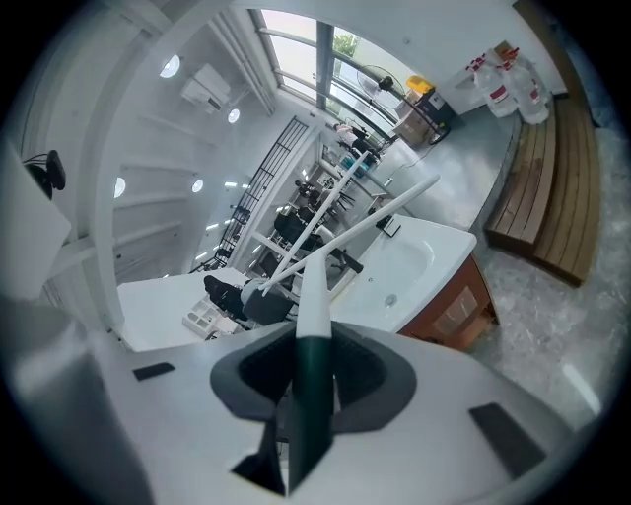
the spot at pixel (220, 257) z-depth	6.53 m
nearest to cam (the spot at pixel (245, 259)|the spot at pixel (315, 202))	the spot at pixel (315, 202)
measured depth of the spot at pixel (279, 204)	6.13 m
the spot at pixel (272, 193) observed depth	5.63 m
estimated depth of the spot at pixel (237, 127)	4.19 m
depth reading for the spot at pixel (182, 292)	3.08 m
